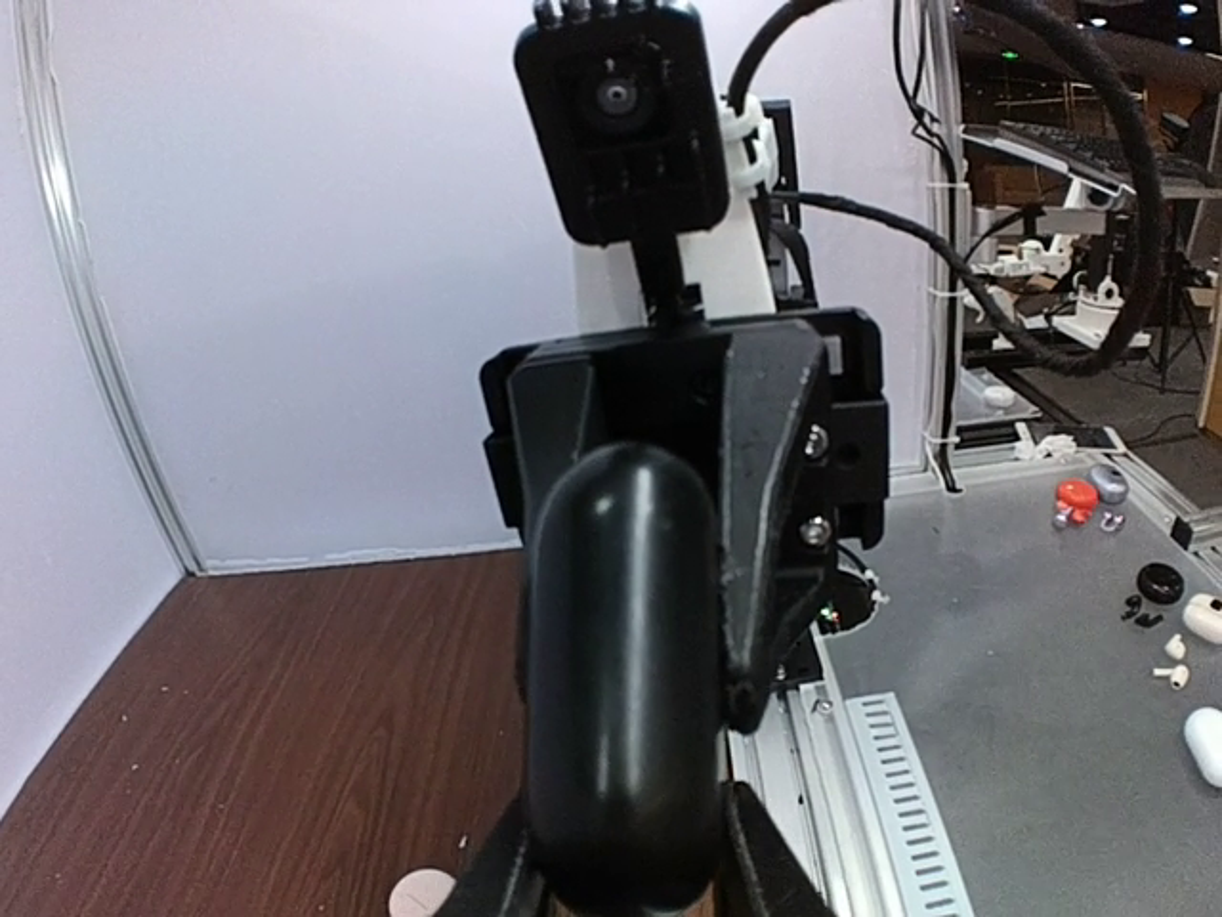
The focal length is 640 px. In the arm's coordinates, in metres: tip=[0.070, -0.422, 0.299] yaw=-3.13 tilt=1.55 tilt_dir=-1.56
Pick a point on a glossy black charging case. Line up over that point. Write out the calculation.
Glossy black charging case: pixel (627, 669)
Spot straight below the gripper: (634, 811)
Error right in the image: about 0.005 m
Error up in the image: about -0.007 m, after correcting for the viewing angle (in raw pixels, the point is above the landing spot)
Image right, in the arm's axes = (cos(yaw), sin(yaw)) = (cos(-3.13), sin(-3.13)) = (-1.000, -0.012)
Image up, in the arm's axes = (-sin(yaw), cos(yaw)) = (0.012, -1.000)
Move = error right * image right + error up * image up = 0.005 * (-1.000, -0.012) + (-0.007) * (0.012, -1.000) = (-0.005, 0.007) m
Target = tip + move = (0.070, -0.422) + (-0.005, 0.007) = (0.065, -0.415) m
Length of the move = sqrt((-0.005)^2 + 0.007^2) = 0.009 m
Lined up before moving (within 0.02 m)? 0.009 < 0.02, so yes
